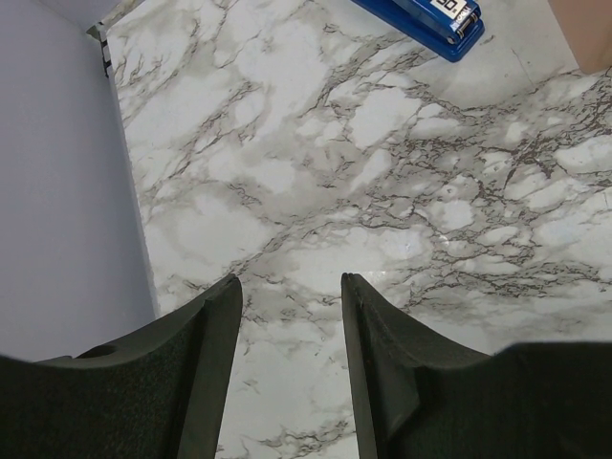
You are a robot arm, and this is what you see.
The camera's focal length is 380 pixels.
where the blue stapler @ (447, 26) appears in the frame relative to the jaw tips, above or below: above
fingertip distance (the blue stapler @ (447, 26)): 0.212 m
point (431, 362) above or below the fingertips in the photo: below
